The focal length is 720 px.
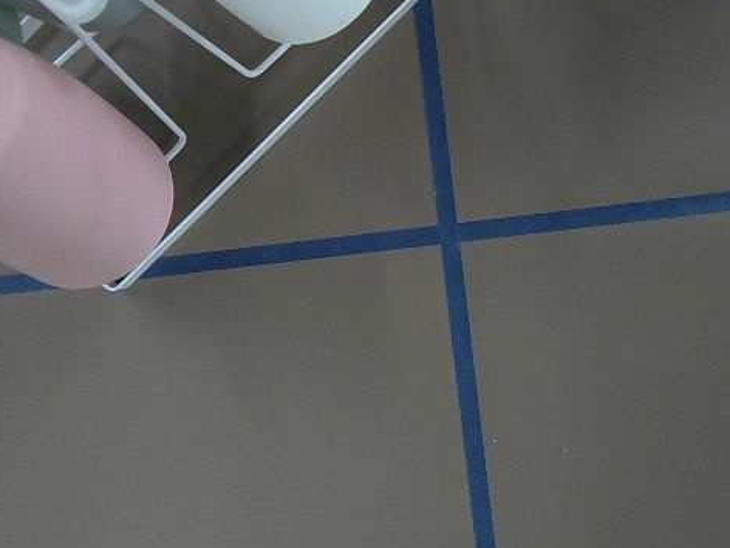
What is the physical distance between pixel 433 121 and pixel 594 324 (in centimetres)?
13.0

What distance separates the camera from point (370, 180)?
1.192 feet

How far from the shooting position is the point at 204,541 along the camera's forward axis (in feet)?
1.222

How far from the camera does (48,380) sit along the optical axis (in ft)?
1.219

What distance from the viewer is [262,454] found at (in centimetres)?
37.0

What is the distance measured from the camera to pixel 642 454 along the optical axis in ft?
1.196

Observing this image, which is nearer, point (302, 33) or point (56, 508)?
point (302, 33)

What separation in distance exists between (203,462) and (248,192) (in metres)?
0.139

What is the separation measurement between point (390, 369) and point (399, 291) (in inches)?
1.55

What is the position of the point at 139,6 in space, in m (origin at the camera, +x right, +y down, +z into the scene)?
(-0.086, -0.102, 0.270)

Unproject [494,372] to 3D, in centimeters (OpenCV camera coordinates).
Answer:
(6.5, 4.9, 36.5)

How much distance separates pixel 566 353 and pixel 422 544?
12.0 cm

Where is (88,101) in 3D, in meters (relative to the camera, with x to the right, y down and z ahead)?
(-0.096, -0.060, 0.247)

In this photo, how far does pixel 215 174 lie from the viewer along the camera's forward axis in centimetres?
36.5

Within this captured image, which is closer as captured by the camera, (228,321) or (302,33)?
(302,33)

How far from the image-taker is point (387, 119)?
362mm

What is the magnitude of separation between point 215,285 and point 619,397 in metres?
0.211

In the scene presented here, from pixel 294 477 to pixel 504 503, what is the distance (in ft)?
0.350

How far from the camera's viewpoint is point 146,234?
0.942ft

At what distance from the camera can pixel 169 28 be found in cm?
36.3

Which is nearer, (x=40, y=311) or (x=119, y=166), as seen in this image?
(x=119, y=166)
